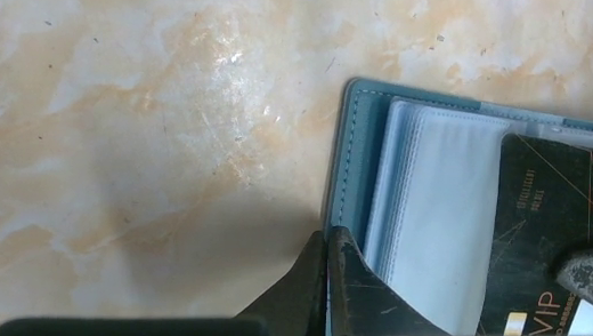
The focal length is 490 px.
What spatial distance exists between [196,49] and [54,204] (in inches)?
1.91

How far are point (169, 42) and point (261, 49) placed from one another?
2.4 cm

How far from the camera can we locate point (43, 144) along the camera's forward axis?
0.11 metres

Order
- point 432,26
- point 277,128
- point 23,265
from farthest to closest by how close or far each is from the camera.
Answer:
point 432,26, point 277,128, point 23,265

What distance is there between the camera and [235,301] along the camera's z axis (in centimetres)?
14.3

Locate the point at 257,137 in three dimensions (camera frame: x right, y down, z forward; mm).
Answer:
(-11, -8, 136)

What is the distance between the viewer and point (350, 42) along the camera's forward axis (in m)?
0.14

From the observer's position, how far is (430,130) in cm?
15.7

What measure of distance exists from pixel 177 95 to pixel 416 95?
7.8cm

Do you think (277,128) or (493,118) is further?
(493,118)

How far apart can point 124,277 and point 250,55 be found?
65 mm

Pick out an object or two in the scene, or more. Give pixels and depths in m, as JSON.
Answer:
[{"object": "card holder", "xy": [354, 158], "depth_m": 0.152}, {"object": "black credit card", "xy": [545, 226], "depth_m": 0.181}]

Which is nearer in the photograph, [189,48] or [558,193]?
[189,48]

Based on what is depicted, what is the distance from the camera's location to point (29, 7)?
0.10 metres

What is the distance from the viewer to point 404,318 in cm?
8.1

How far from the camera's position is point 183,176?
12.8cm

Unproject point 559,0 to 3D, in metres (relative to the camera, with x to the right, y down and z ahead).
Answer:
(0.104, -0.066, 0.188)

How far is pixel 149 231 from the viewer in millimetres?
126
